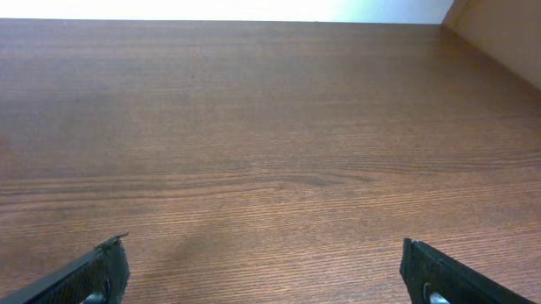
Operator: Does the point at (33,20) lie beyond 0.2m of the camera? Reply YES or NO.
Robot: YES
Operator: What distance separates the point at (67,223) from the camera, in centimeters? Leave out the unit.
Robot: 23.6
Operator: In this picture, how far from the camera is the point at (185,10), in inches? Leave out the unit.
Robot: 21.3
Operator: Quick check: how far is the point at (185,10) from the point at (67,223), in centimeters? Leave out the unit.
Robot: 45.0
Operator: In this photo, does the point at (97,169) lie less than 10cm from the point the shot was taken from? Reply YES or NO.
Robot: NO
